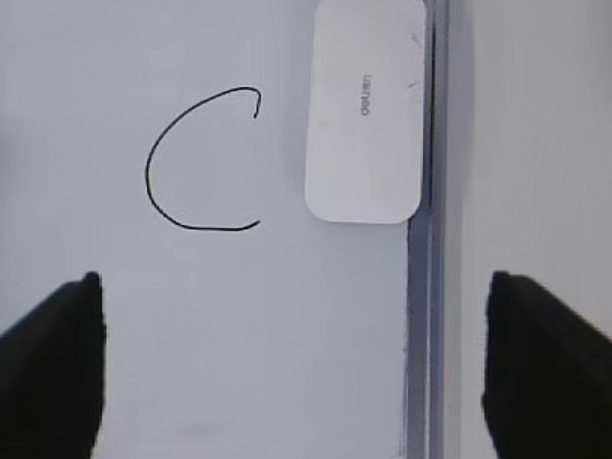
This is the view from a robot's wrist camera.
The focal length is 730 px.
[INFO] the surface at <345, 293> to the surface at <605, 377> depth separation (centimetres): 32.0
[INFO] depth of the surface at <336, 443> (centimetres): 39.7
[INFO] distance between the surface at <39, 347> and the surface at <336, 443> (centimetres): 32.2
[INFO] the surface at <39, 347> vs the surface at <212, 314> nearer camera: surface at <39, 347>
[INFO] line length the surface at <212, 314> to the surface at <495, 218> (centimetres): 16.7
